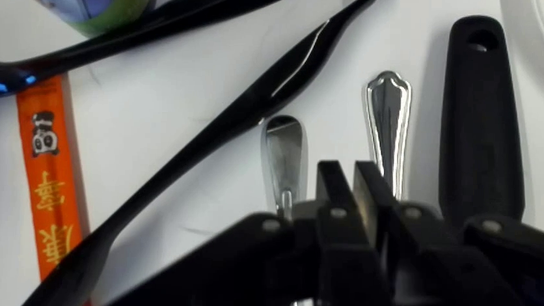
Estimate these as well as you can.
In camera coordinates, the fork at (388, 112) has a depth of 24.4 cm.
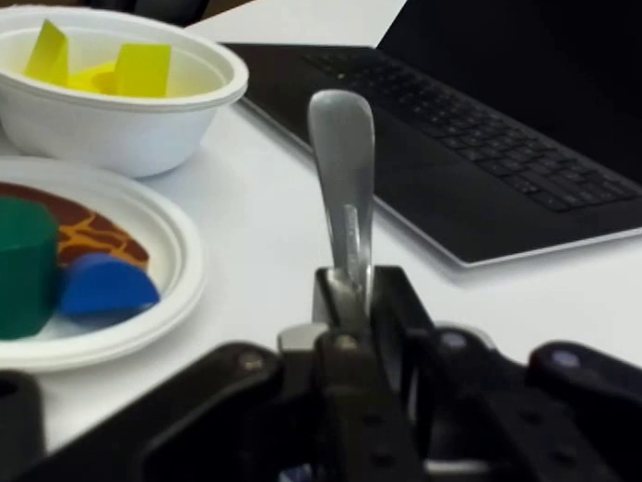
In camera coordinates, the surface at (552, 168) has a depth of 51.0 cm.
